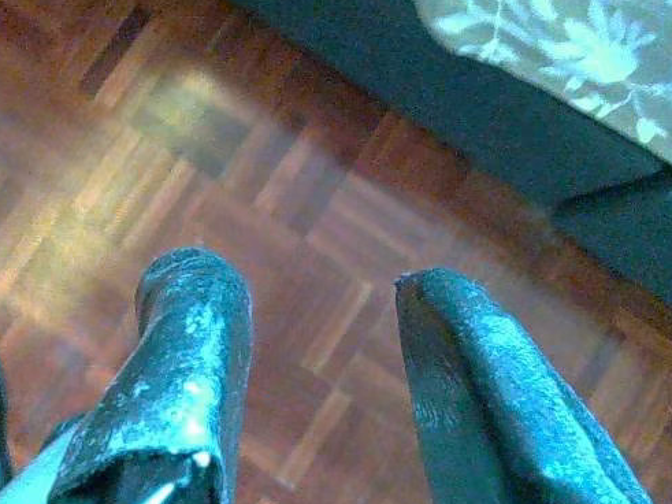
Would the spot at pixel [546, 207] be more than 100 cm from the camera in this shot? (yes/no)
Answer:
No.
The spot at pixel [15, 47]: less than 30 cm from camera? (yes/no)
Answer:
No.
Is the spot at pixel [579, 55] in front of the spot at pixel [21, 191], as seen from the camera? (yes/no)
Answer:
Yes.
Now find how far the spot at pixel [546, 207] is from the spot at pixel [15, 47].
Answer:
68.3 cm.
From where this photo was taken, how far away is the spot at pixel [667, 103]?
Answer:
41.0 cm.
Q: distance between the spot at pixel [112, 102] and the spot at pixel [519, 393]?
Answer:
68.1 cm.
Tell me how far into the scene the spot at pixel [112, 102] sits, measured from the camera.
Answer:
64.6 cm.
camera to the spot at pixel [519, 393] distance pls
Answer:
6.2 cm.
